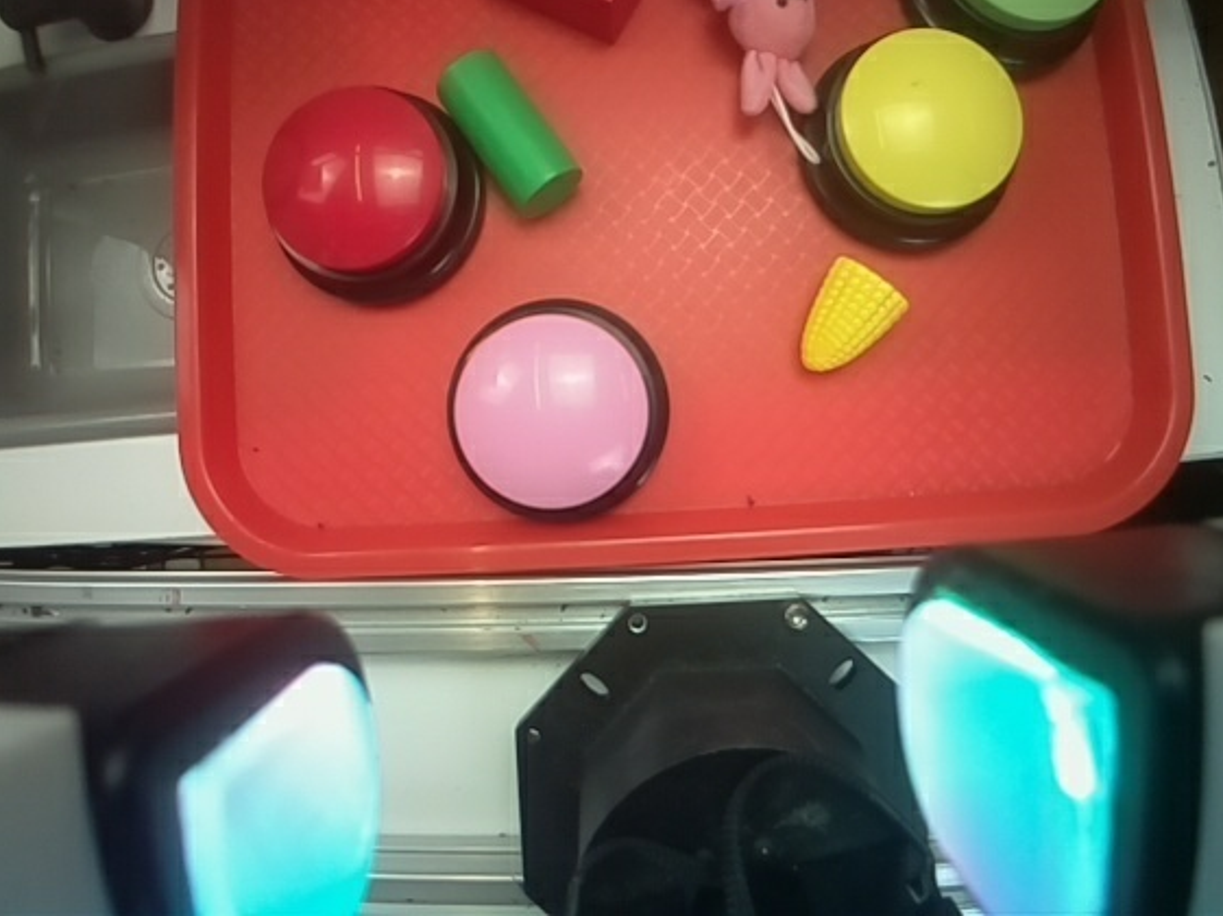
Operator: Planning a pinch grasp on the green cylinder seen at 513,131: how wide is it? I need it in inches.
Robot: 1.1 in.
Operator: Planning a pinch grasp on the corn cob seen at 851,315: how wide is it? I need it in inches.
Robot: 1.1 in.
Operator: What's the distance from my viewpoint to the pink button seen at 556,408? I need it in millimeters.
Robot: 258 mm.
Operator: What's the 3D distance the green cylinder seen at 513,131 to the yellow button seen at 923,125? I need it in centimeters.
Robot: 15.2 cm.
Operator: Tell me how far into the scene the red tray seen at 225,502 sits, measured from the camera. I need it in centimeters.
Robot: 27.7 cm.
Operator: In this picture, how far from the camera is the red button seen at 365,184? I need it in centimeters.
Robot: 25.9 cm.
